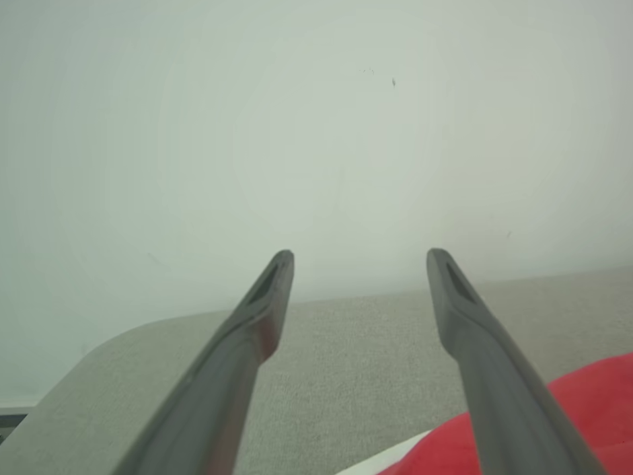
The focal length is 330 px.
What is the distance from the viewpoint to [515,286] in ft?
1.192

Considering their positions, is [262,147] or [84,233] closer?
[262,147]

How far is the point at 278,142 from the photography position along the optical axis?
49.3 centimetres

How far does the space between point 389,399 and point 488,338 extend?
0.200 meters

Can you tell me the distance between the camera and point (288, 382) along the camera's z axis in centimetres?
27.7

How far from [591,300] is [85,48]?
717mm

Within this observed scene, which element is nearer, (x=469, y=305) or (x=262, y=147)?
(x=469, y=305)

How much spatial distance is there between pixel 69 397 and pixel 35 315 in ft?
1.451

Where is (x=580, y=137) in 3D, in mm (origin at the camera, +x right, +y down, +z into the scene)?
(400, -154, 442)

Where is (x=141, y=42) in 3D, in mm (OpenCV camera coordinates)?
(-235, -264, 466)

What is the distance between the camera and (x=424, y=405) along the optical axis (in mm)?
228

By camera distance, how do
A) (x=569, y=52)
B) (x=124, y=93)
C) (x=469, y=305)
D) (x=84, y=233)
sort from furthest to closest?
(x=84, y=233)
(x=124, y=93)
(x=569, y=52)
(x=469, y=305)

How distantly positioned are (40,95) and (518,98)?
2.274 ft

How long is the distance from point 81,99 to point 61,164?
0.359 ft

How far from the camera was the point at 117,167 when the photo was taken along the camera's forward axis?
1.744 feet

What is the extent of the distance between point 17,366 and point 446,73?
0.986 m

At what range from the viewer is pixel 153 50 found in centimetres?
46.8

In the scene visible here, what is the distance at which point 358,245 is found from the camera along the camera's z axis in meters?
0.538

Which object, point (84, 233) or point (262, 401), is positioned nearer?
point (262, 401)

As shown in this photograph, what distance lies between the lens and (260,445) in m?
0.228

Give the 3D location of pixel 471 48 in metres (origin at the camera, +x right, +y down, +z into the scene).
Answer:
(0.210, -0.259, 0.422)

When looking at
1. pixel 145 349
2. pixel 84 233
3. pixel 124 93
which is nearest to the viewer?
pixel 145 349

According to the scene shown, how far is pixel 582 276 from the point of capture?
358 millimetres
